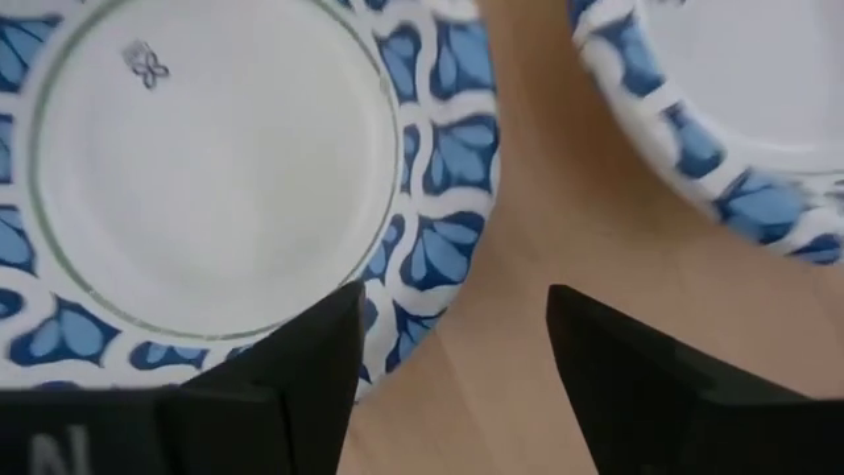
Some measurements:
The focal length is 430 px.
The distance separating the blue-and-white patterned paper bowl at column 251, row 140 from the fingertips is 3.9 in.
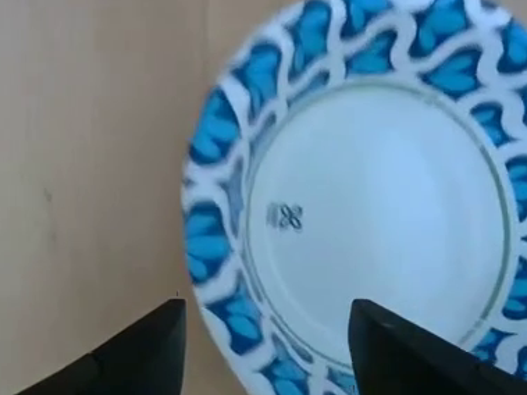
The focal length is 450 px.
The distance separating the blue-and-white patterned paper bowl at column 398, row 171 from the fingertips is 5.2 in.
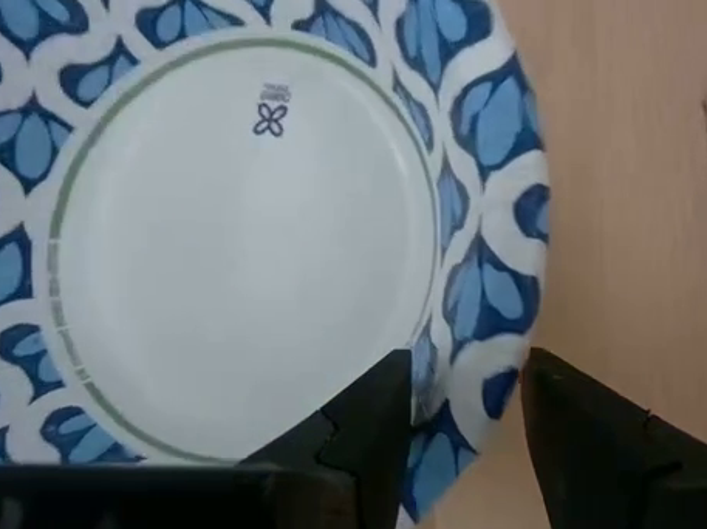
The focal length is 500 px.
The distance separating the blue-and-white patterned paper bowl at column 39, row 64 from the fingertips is 6.1 in.
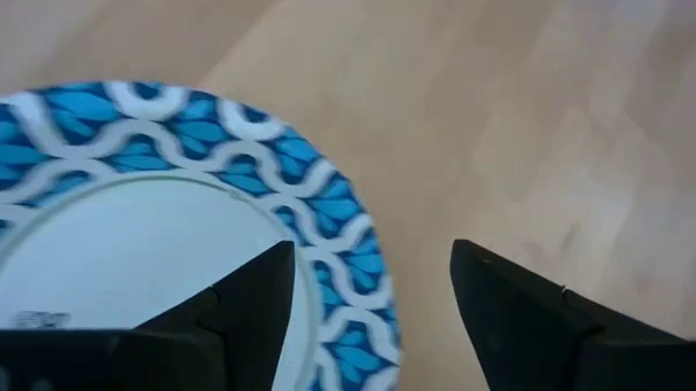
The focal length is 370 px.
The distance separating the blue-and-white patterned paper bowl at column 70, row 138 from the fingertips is 4.2 in.
